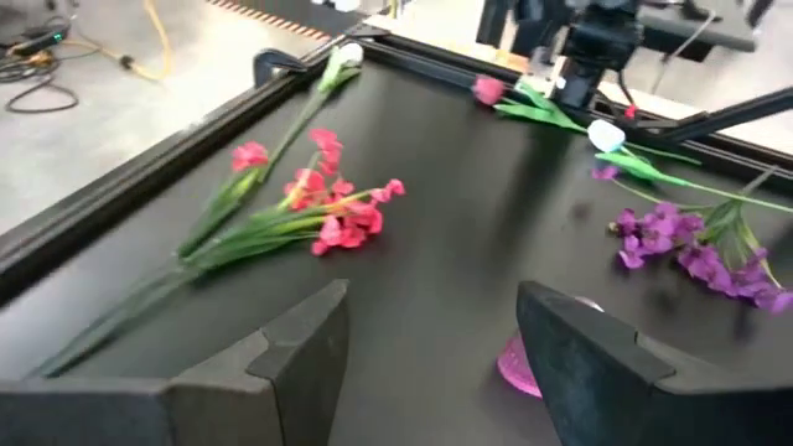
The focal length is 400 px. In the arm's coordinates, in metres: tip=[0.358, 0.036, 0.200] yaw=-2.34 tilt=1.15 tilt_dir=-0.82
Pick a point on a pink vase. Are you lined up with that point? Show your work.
Pink vase: pixel (517, 363)
Going straight down, the gripper lands: below the picture
Offset right in the picture ≈ 0.098 m
Offset up in the picture ≈ 0.074 m
Picture right, in the arm's axes = (cos(yaw), sin(yaw)) = (cos(-2.34), sin(-2.34)) = (-0.696, -0.718)
Picture up, in the arm's axes = (-sin(yaw), cos(yaw)) = (0.718, -0.696)
Move = offset right · picture right + offset up · picture up = 0.098 · (-0.696, -0.718) + 0.074 · (0.718, -0.696) = (-0.015, -0.122) m
Target = tip + move = (0.358, 0.036) + (-0.015, -0.122) = (0.343, -0.086) m
Distance to move = √((-0.015)² + (-0.122)²) = 0.123 m
Lined up (within 0.02 m)? 0.123 ≥ 0.02, so no
